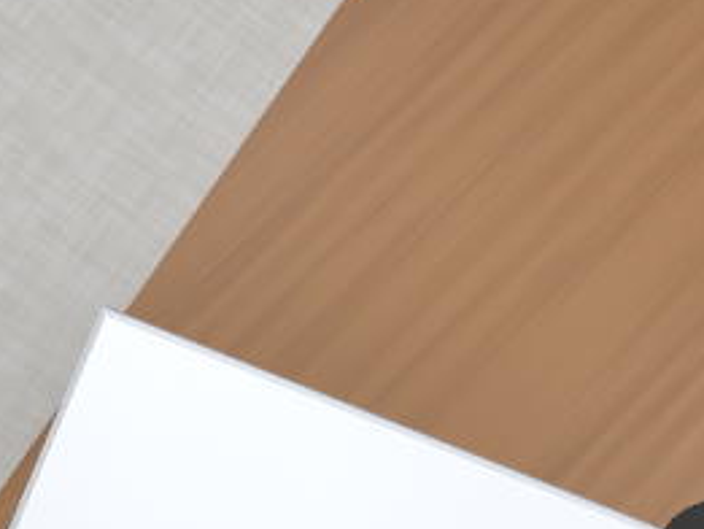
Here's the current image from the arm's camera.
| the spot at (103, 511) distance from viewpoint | 4 inches. |
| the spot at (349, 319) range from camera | 8 inches. |
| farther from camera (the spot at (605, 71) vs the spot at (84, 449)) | The spot at (605, 71). |
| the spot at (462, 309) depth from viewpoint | 8 inches. |
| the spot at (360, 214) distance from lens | 8 inches. |
